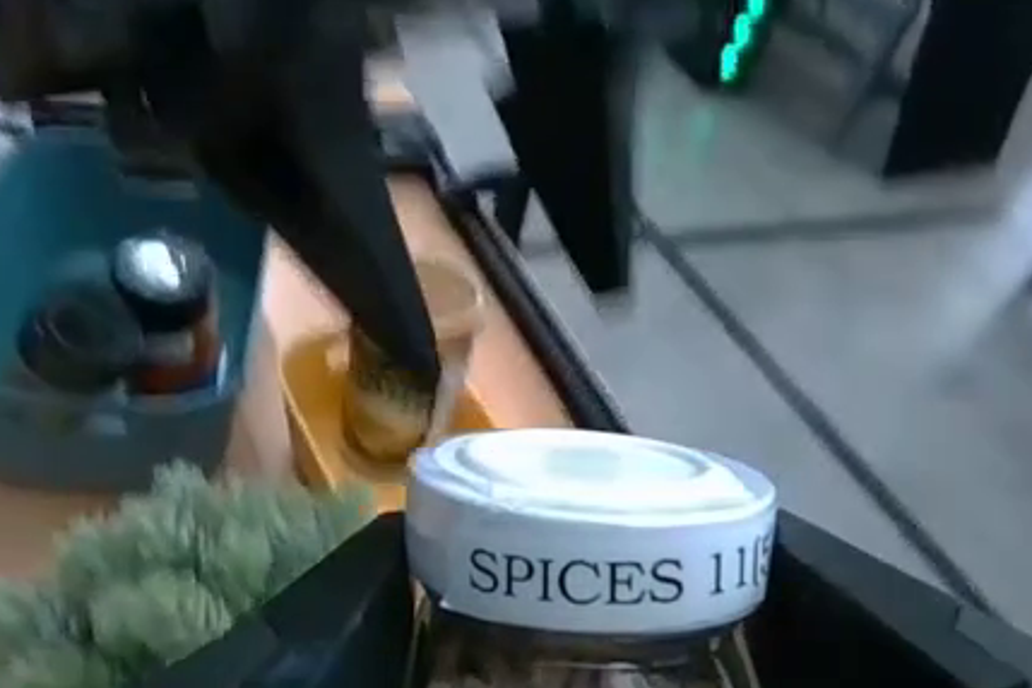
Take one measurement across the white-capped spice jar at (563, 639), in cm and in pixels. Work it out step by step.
True size ≈ 3.6 cm
Edge pixels: (417, 639), (744, 639)
Apparent size = 744 - 417 = 327 px
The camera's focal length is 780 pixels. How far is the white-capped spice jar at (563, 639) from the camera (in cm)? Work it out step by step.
Distance from the camera = focal length × true size / apparent size = 780 × 3.6 / 327 = 8.6 cm
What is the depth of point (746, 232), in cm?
245.2
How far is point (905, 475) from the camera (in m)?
1.83
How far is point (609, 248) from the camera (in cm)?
21.3
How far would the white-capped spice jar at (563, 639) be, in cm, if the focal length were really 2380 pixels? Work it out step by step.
Distance from the camera = focal length × true size / apparent size = 2380 × 3.6 / 327 = 26.2 cm
